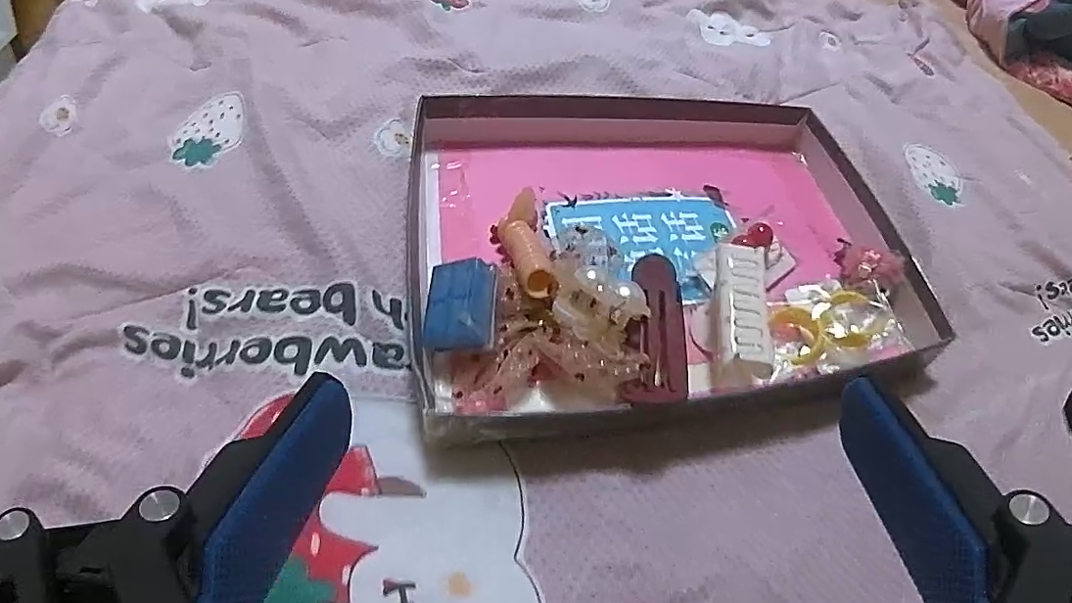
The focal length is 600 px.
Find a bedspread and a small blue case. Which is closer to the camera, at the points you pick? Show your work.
Bedspread: pixel (102, 181), depth ≈ 30.4 cm
Small blue case: pixel (458, 310), depth ≈ 27.4 cm
Comparison: 27.4 < 30.4
Answer: small blue case
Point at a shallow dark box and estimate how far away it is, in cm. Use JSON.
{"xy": [673, 106], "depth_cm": 43.5}
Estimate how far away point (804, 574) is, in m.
0.234
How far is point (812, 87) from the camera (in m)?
0.547
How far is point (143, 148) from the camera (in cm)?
33.4
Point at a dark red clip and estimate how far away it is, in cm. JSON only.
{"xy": [659, 334], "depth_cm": 30.3}
